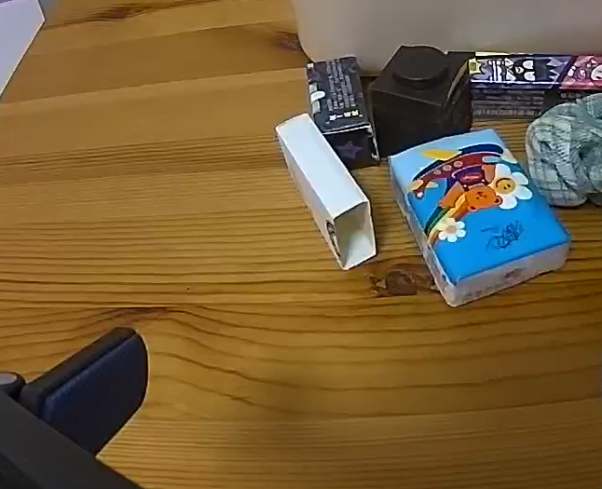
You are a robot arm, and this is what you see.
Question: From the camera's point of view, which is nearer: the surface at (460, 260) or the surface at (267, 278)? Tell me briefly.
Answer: the surface at (460, 260)

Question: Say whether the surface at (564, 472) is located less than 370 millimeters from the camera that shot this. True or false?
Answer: True.

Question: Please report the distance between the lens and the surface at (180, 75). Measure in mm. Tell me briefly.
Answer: 377 millimeters or so.

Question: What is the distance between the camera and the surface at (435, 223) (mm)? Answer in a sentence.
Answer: It's roughly 248 millimeters from the lens.

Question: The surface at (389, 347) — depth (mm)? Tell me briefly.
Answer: 245 millimeters from the camera.

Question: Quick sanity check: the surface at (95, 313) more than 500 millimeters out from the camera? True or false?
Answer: False.

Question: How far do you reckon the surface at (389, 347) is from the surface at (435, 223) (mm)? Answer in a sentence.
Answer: My estimate is 48 millimeters.

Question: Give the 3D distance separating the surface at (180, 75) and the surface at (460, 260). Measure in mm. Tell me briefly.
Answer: Approximately 211 millimeters.

